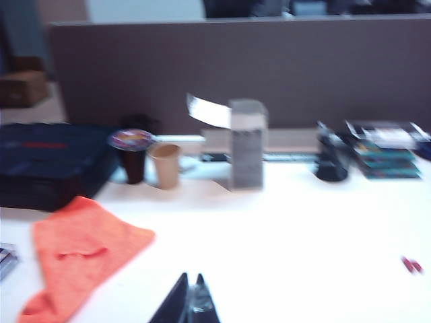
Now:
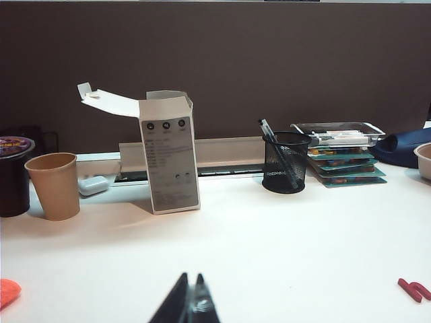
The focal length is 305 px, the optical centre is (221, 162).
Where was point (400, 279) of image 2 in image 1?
[403, 257]
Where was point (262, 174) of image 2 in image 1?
[314, 164]
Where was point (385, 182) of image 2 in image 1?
[419, 178]
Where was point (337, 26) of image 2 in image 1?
[396, 35]
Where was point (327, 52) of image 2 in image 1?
[385, 57]
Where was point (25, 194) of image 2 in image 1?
[145, 170]
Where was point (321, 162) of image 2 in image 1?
[366, 158]
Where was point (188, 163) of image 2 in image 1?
[258, 158]
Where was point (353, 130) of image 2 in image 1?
[399, 129]
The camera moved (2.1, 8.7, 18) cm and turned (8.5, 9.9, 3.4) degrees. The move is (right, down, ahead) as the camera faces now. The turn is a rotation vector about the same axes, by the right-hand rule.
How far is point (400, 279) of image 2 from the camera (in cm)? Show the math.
Same point in image 1: (403, 257)
Lens distortion: small
With the camera's turn undone = (403, 257) rotated by (-8.5, -9.9, -3.4) degrees = (351, 289)
Shift in x = 351 - 400 = -49 px
Pixels from centre = 351 - 221 = 130 px
Depth = (focal length · move right - pixels from centre · move ahead) / shift = (305 · 2.1 - 130 · 18) / (-49) = (640.5 - 2340) / (-49) = -1699.5 / (-49) = 34.7 cm
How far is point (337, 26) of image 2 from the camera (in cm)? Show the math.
Same point in image 1: (396, 35)
Lens distortion: small
With the camera's turn undone = (396, 35) rotated by (-8.5, -9.9, -3.4) degrees = (320, 85)
Shift in y = 85 - 26 = 59 px
Pixels from centre = 85 - 162 = -77 px
Depth = (focal length · move down - pixels from centre · move ahead) / shift = (305 · 8.7 - (-77) · 18) / 59 = (2653.5 - (-1386)) / 59 = 4039.5 / 59 = 68.5 cm
